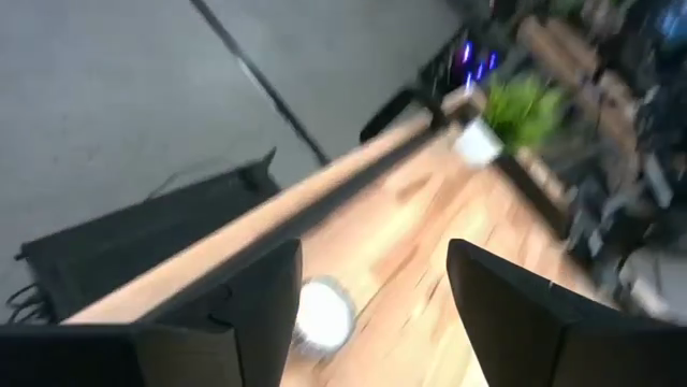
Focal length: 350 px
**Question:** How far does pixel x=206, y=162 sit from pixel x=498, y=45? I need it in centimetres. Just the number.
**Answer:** 202.5

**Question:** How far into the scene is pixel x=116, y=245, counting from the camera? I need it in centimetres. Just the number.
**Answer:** 57.3

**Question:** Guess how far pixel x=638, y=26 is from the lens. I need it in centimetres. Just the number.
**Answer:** 194.8

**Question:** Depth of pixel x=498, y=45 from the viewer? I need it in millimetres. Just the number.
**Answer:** 2295

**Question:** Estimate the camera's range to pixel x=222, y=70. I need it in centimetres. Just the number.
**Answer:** 161.1

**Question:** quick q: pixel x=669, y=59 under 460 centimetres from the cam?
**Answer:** yes

